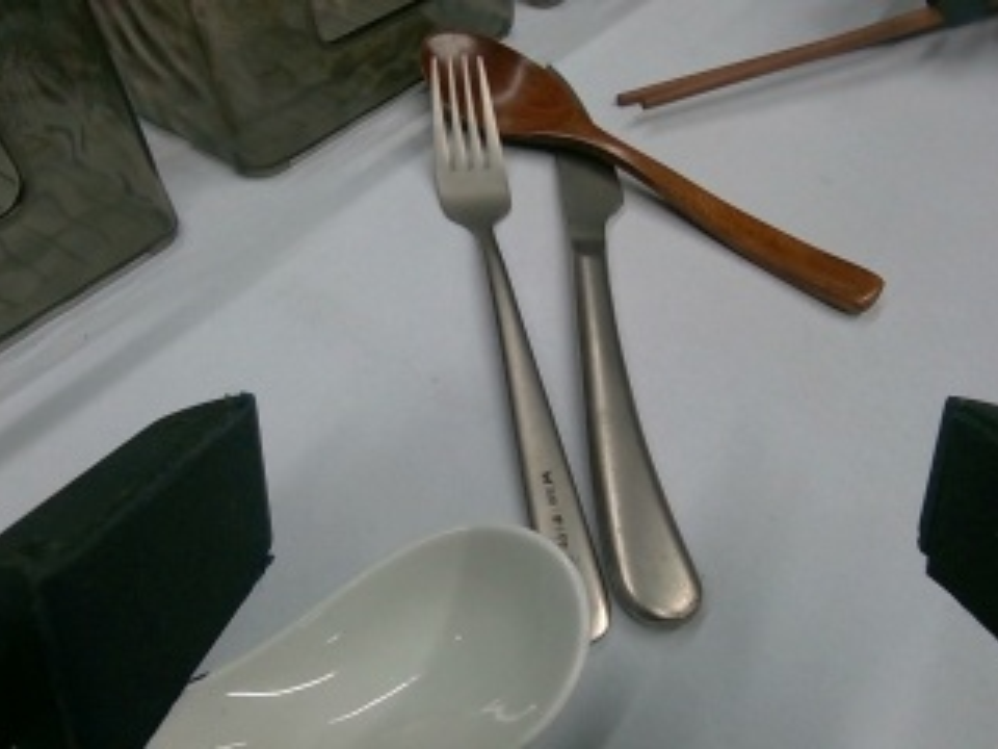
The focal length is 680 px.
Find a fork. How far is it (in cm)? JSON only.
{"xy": [472, 163], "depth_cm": 22.9}
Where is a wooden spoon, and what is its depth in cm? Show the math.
Pixel: (544, 117)
Endpoints: (426, 47), (875, 299)
Size in pixels = √((875 - 426)² + (299 - 47)²) = 515 px
Real size ≈ 17.8 cm
Distance from the camera = focal length · real size / size in pixels = 680 · 17.8 / 515 = 23.5 cm
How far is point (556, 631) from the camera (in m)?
0.120
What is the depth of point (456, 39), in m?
0.253
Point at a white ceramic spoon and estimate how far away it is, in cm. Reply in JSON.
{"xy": [435, 660], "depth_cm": 12.6}
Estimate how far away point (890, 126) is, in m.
0.274
